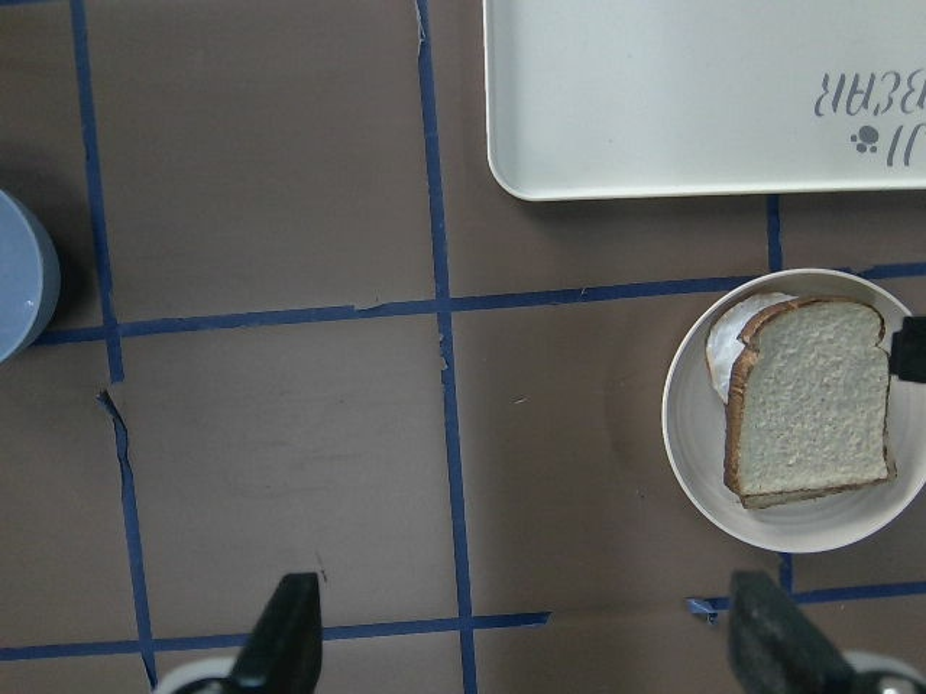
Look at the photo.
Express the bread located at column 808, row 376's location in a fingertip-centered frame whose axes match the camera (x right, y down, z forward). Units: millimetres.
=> 212, -40, 282
